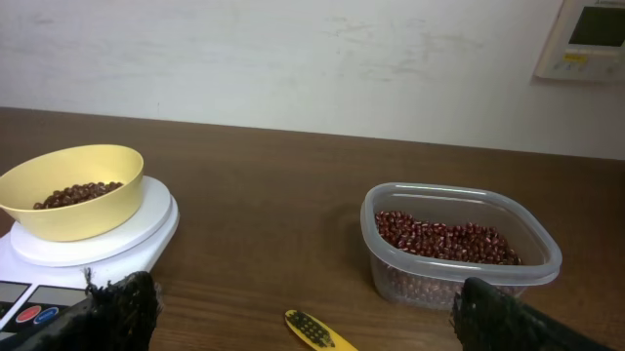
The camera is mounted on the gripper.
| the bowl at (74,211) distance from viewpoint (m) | 0.260 |
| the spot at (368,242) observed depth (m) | 0.266 |
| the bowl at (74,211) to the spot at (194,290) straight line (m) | 0.122 |
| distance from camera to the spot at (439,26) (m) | 0.518 |
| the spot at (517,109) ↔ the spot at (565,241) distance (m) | 0.282 |
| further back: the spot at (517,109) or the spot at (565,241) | spot at (517,109) |
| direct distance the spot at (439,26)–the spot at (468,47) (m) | 0.061 |
